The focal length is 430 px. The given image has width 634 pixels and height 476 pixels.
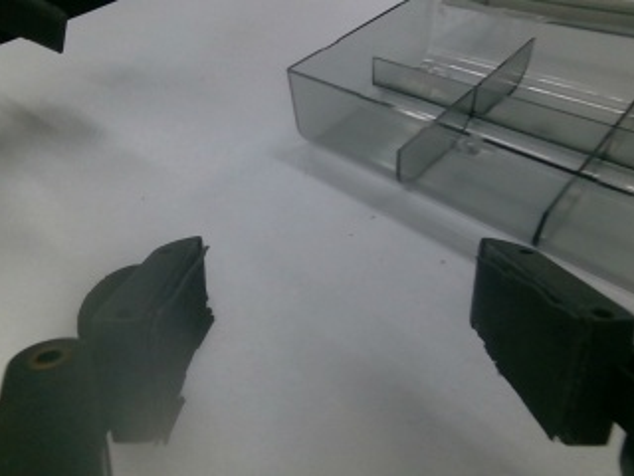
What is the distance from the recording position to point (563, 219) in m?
0.16

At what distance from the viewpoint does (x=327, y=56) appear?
0.669 ft

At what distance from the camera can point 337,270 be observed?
16.9 cm

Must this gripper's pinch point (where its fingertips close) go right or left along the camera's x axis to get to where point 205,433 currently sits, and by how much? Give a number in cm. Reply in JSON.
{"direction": "left", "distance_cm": 3.9}

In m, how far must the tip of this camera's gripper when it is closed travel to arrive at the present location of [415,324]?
0.05

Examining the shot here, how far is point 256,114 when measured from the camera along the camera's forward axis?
253 millimetres

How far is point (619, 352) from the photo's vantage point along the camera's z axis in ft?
0.22

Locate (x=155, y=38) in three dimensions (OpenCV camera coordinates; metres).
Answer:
(-0.134, -0.165, 0.350)

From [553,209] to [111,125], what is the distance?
0.25 m

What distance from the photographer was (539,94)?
0.23 m

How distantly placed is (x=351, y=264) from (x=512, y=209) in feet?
0.20

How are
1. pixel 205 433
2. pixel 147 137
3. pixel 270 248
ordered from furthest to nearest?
pixel 147 137 > pixel 270 248 > pixel 205 433

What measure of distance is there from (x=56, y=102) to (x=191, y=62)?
98mm

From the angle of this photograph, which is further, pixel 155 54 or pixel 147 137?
pixel 155 54

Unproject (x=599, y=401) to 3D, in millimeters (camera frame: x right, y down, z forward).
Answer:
(45, 26, 70)

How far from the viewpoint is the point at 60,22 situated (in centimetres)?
23.5

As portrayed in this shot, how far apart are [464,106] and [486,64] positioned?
0.07 meters

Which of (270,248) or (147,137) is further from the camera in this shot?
(147,137)

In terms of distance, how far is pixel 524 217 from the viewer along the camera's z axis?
15.5 cm

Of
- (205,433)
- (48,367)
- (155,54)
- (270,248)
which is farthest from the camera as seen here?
(155,54)

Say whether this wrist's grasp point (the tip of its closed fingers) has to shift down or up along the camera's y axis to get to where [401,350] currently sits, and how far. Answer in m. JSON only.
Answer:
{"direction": "down", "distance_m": 0.031}

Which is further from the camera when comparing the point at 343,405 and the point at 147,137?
the point at 147,137

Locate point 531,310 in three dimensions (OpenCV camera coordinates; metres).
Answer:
(0.038, 0.013, 0.078)

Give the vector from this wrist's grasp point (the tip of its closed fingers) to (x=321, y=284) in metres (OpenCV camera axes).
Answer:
(-0.003, 0.011, 0.052)

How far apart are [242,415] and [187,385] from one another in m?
0.02

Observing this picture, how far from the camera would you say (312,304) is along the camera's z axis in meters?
0.16

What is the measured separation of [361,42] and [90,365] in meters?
0.20
